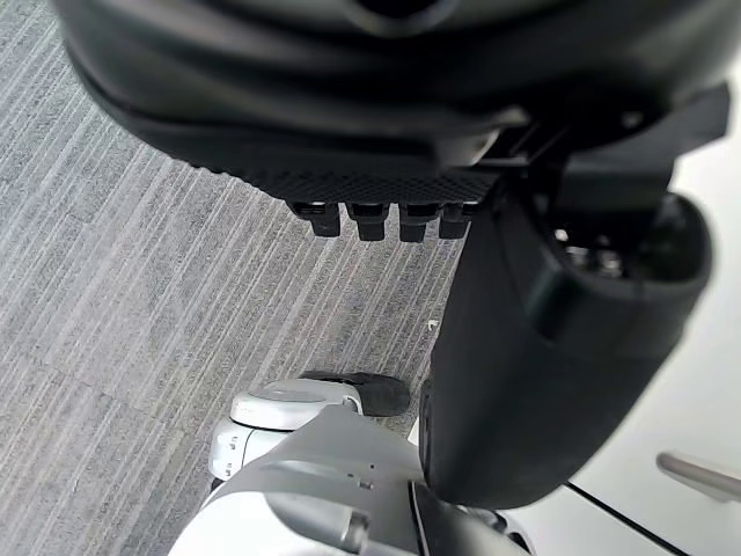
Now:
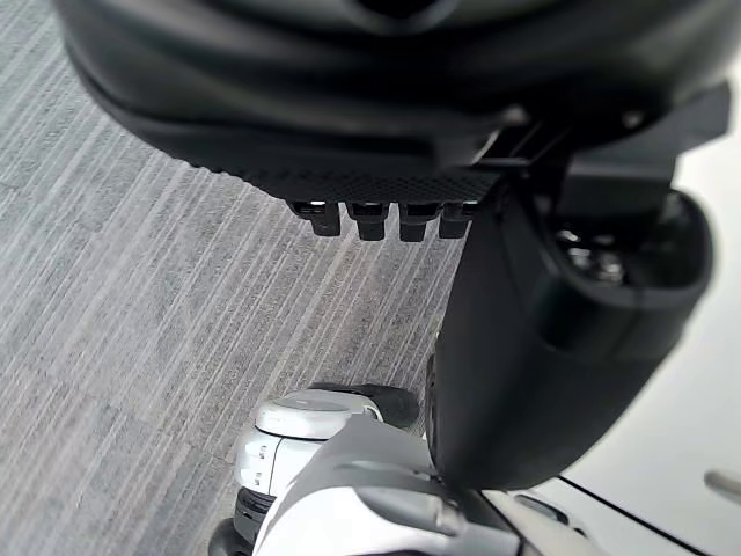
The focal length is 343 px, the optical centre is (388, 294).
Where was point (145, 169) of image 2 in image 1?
[134, 159]
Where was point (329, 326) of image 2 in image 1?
[320, 314]
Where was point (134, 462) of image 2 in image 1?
[130, 449]
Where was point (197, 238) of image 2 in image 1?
[187, 227]
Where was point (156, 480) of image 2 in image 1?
[151, 466]
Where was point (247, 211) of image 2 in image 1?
[236, 199]
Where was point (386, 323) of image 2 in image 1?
[377, 311]
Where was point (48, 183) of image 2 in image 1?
[40, 174]
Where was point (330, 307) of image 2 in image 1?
[321, 295]
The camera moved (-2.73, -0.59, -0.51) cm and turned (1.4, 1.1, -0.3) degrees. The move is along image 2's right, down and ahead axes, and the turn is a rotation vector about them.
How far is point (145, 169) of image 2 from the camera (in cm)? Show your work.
In image 1: (134, 159)
Lens distortion: small
Corrected for the turn = (134, 159) rotated by (-1.4, -1.1, 0.3) degrees = (127, 165)
Disparity in x = 127 - 145 = -18 px
Pixels from centre = 127 - 388 = -261 px
Depth = (focal length * move right - pixels from centre * move ahead) / disparity = (343 * (-2.73) - (-261) * (-0.51)) / (-18) = (-936.39 - 133.11) / (-18) = -1069.5 / (-18) = 59.4 cm
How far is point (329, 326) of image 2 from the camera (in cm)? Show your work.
In image 1: (320, 314)
Lens distortion: small
Corrected for the turn = (320, 314) rotated by (-1.4, -1.1, 0.3) degrees = (313, 322)
Disparity in x = 313 - 329 = -16 px
Pixels from centre = 313 - 388 = -75 px
Depth = (focal length * move right - pixels from centre * move ahead) / disparity = (343 * (-2.73) - (-75) * (-0.51)) / (-16) = (-936.39 - 38.25) / (-16) = -974.64 / (-16) = 60.9 cm
